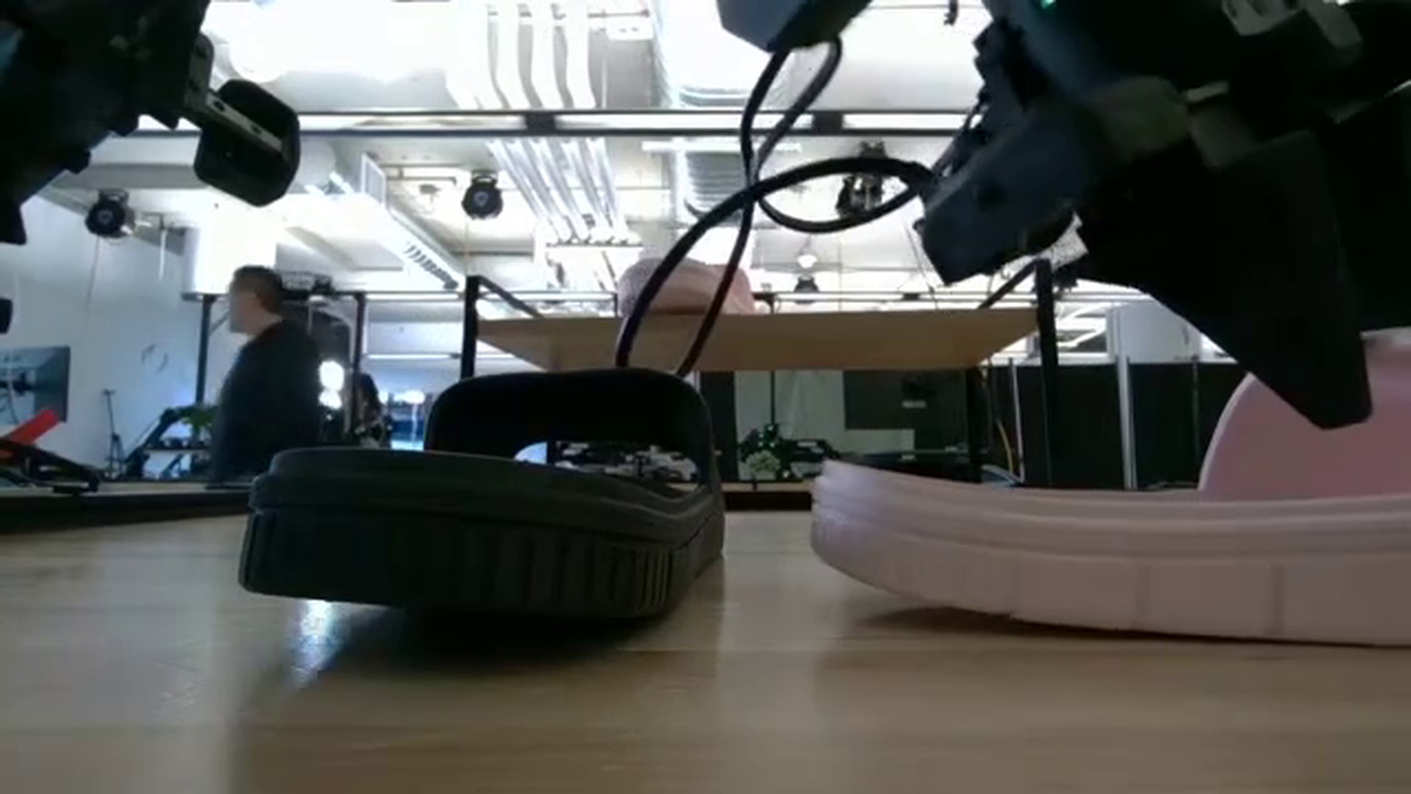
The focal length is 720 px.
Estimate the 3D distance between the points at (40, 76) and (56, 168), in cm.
7.3
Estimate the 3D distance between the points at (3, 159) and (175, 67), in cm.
11.3
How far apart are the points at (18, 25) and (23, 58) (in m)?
0.014
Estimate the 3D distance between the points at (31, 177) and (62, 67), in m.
0.075
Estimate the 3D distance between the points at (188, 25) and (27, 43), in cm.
7.0
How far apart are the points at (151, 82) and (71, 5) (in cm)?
3.8
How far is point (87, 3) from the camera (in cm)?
32.3
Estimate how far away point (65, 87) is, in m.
0.333
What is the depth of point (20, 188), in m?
0.385
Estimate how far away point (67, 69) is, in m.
0.341
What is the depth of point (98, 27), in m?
0.312
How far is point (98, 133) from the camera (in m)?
0.362
